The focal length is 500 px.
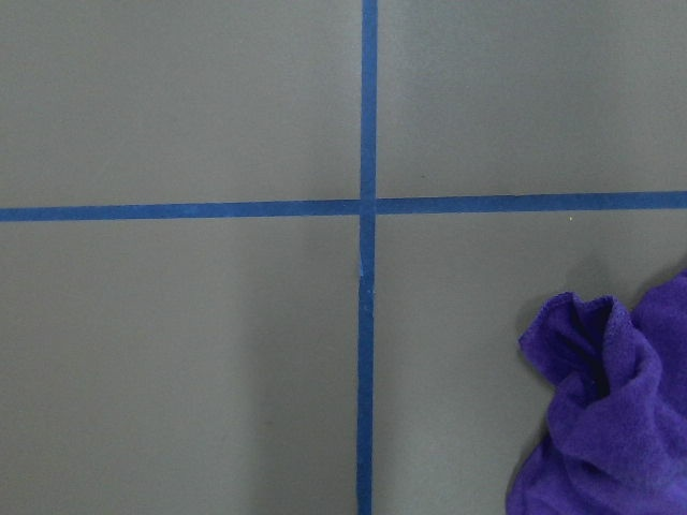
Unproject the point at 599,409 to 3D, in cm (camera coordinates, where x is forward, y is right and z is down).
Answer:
(23.3, 12.0, 7.2)

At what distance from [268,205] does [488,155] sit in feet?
0.468

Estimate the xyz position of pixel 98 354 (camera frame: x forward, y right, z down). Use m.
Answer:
(0.344, -0.171, 0.068)

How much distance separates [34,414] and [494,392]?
31.5 cm

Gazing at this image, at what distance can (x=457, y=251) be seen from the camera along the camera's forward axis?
305mm

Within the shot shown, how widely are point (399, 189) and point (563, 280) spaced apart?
0.112 metres

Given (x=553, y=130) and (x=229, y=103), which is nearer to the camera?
(x=553, y=130)

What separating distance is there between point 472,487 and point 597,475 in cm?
7.3

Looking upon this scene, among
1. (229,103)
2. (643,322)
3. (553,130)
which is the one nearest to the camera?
(643,322)

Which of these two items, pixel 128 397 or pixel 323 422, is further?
pixel 128 397

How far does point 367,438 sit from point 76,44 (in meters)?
0.340

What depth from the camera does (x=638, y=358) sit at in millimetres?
252

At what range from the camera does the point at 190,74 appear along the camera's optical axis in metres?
0.339

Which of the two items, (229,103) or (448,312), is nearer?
(448,312)

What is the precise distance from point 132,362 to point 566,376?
27.6 centimetres

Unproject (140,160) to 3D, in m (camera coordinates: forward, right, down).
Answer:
(0.343, -0.141, -0.066)

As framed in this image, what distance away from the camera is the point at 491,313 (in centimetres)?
30.1

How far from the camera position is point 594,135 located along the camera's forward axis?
0.294 m

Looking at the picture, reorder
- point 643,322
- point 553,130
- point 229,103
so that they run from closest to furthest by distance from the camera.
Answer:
point 643,322, point 553,130, point 229,103

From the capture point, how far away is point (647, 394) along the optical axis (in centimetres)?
23.0

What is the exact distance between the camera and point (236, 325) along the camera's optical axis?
32.7 cm

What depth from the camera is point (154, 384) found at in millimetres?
336

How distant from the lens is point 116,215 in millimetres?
345
